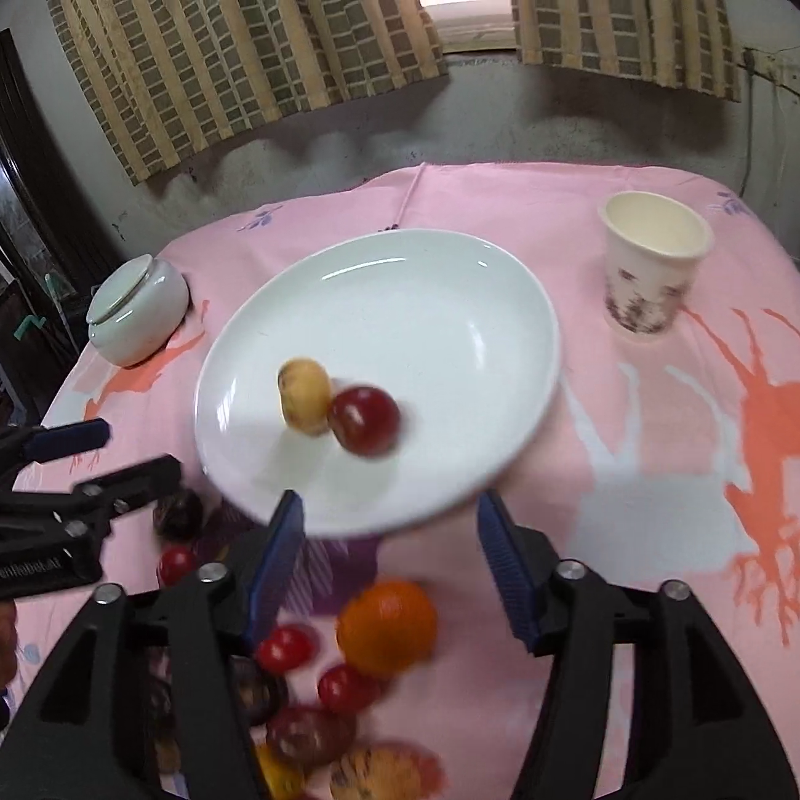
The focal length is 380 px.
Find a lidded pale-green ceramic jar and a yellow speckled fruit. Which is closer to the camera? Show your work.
Lidded pale-green ceramic jar: at (136, 311), depth ≈ 32.8 cm
Yellow speckled fruit: at (304, 396), depth ≈ 22.0 cm
Comparison: 22.0 < 32.8
Answer: yellow speckled fruit
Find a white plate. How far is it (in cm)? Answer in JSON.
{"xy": [460, 296], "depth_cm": 27.3}
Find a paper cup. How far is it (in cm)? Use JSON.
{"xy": [650, 265], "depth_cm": 16.1}
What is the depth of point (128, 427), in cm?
30.8
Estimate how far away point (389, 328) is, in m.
0.28
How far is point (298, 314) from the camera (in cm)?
31.2
